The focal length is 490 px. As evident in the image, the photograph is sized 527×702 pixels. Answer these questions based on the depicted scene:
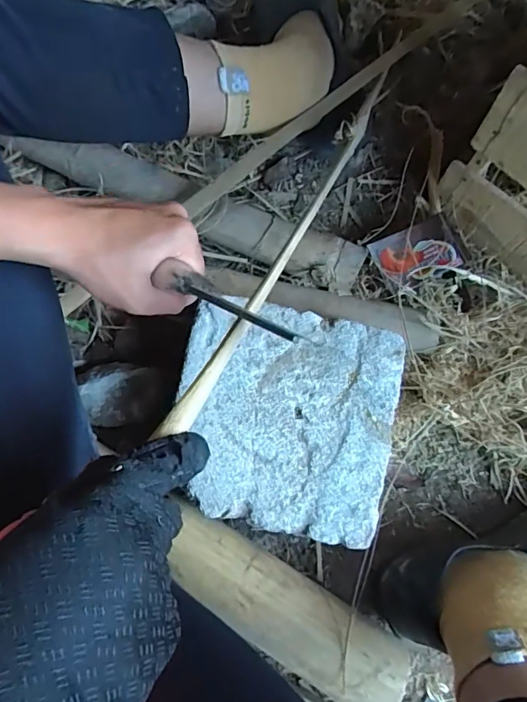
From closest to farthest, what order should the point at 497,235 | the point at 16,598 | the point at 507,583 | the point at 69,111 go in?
1. the point at 16,598
2. the point at 507,583
3. the point at 69,111
4. the point at 497,235

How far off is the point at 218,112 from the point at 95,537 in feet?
1.384

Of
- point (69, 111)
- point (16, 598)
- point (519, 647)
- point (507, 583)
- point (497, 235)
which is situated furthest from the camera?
point (497, 235)

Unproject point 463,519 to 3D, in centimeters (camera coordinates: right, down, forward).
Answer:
(20.4, 17.2, 49.6)

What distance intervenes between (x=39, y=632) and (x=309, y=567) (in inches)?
14.14

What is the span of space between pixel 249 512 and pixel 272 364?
0.127 m

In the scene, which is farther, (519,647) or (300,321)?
(300,321)

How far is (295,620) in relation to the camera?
0.414 meters

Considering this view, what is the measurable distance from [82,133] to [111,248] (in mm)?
211

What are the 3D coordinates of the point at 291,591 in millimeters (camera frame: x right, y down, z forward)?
(24, 210, 425)

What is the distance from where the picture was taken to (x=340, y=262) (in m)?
0.502

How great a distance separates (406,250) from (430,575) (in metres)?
0.322

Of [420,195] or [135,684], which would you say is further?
[420,195]

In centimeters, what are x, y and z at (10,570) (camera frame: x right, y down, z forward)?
(-9.7, 8.4, 18.7)

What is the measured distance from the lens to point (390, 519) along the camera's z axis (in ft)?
1.644

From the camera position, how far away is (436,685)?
0.465m

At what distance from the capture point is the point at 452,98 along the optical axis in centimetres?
58.5

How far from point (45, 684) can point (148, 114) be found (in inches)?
17.50

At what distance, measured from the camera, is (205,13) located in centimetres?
61.4

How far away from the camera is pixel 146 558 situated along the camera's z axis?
206mm

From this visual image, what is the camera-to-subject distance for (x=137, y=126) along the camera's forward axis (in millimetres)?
469

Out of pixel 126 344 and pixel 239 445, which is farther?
pixel 126 344

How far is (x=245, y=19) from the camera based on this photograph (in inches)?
25.19
